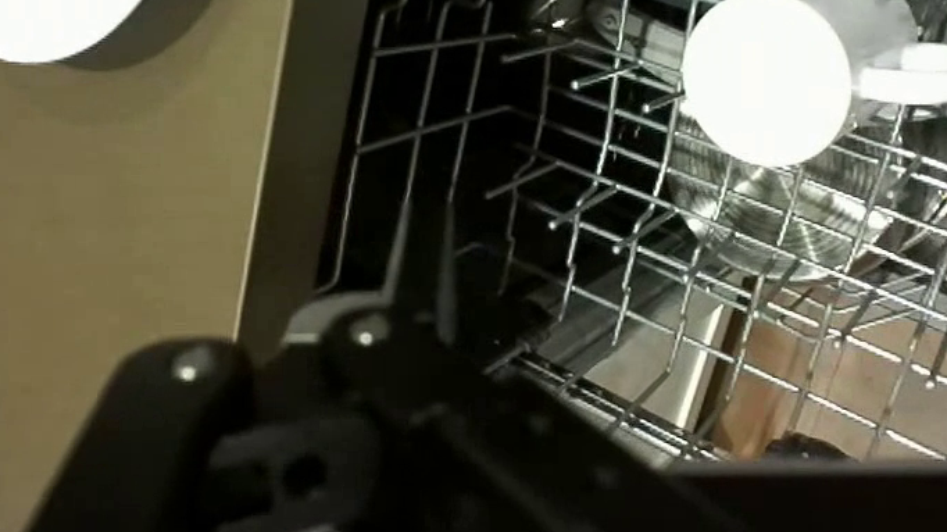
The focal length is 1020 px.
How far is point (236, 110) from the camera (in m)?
0.36
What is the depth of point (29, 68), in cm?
41.6
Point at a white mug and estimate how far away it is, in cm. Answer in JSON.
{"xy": [806, 53], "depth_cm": 44.4}
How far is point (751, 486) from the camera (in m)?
0.09
